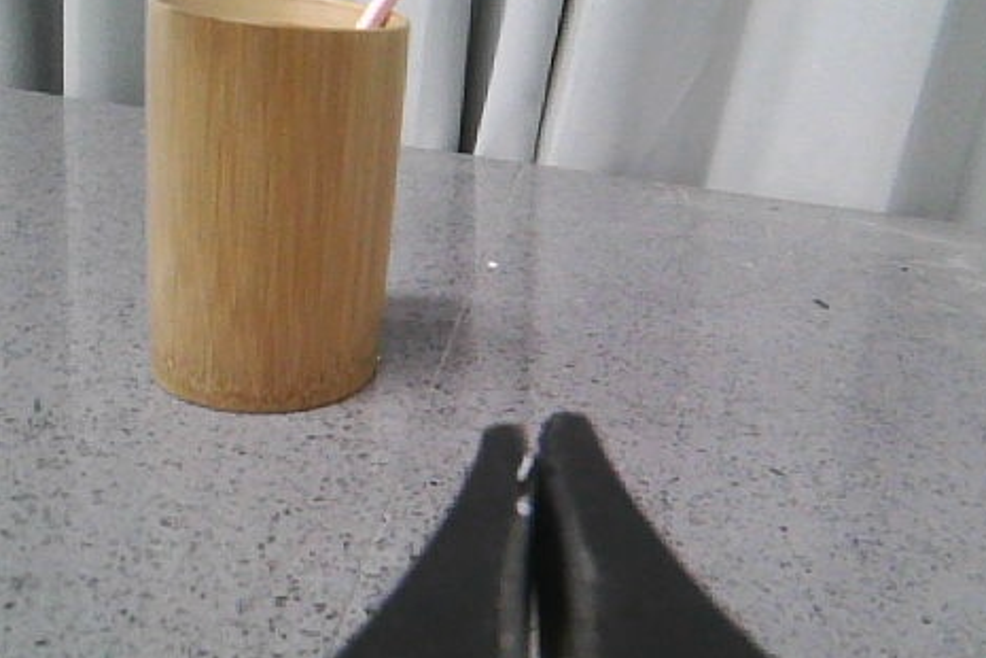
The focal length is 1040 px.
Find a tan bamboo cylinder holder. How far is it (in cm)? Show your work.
Location: (274, 100)
Edge pixels: (147, 200), (393, 200)
Size in the image = 393 - 147 = 246 px
True size ≈ 7.8 cm
Distance = focal length * true size / size in the image = 1040 * 7.8 / 246 = 33.0 cm
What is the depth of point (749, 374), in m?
0.42
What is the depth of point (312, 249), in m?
0.33
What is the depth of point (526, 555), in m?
0.09
